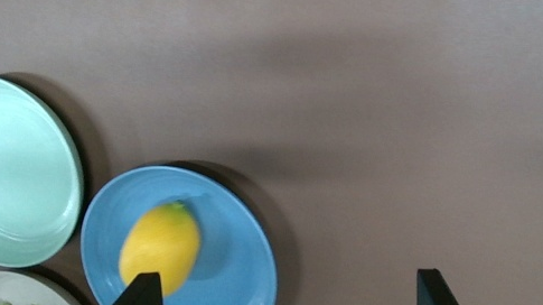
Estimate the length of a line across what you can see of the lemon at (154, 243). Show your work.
Actual size ≈ 6.1 cm
Opposite edges: (128, 235), (196, 258)
Apparent size = sqrt((196 - 128)^2 + (258 - 235)^2) = 72 px
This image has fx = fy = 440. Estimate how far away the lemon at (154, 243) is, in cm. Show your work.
Depth = focal length * actual size / apparent size = 440 * 6.1 / 72 = 37.3 cm
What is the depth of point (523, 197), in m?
0.346
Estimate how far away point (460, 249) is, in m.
0.366
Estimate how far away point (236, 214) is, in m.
0.394
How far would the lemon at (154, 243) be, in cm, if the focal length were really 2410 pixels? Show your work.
Depth = focal length * actual size / apparent size = 2410 * 6.1 / 72 = 204.2 cm
